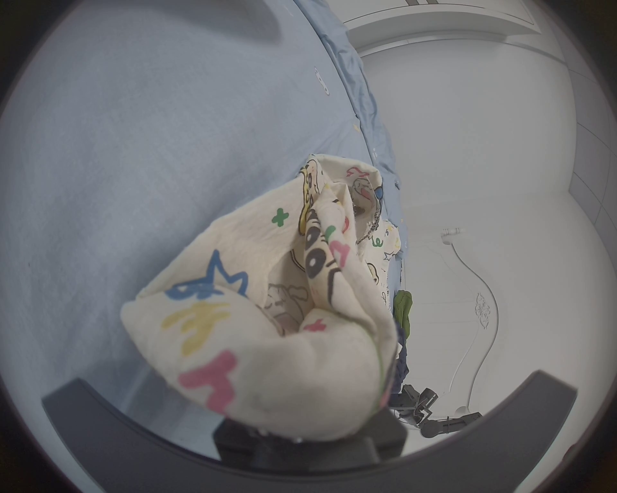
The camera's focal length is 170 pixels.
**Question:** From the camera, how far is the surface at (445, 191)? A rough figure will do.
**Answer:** 137 centimeters

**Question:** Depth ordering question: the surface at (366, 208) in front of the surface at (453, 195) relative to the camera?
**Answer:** Yes

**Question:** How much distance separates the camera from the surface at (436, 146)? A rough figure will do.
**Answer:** 111 centimeters

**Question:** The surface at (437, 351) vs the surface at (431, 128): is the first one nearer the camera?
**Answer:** Yes

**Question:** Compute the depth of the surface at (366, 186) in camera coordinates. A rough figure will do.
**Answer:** 16 centimeters

